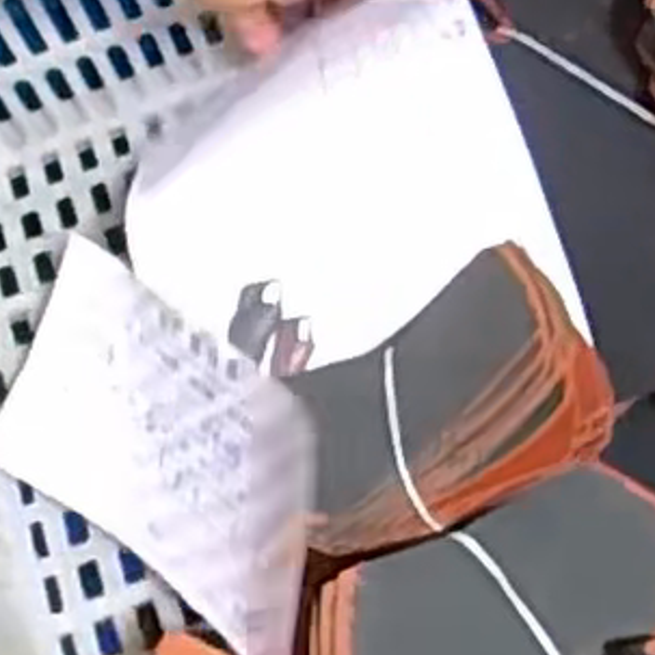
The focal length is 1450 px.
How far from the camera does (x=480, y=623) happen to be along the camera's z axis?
45.7cm

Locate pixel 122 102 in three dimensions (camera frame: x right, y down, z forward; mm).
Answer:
(-91, -100, 656)

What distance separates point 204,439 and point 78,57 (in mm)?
208

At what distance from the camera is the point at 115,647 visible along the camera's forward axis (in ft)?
1.81

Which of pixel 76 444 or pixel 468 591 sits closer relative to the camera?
pixel 468 591

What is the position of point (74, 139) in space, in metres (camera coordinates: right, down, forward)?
(-0.111, -0.083, 0.654)

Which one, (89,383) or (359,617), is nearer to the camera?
(359,617)

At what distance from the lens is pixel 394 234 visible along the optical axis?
21.20 inches

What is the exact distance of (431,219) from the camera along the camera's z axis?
0.54m

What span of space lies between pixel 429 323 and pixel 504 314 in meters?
0.03

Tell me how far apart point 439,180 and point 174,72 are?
0.584 ft

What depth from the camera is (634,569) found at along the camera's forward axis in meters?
0.47

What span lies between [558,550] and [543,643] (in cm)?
3.4

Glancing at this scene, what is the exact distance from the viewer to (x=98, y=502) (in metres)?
0.56

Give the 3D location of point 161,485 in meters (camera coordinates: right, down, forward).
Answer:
(-0.058, 0.056, 0.528)

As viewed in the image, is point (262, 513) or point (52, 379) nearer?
point (262, 513)

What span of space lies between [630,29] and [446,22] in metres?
0.07

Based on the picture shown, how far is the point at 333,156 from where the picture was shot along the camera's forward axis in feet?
1.77

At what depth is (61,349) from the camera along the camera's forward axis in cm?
57.7

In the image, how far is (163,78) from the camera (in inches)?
26.06

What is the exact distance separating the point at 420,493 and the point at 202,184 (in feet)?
0.48
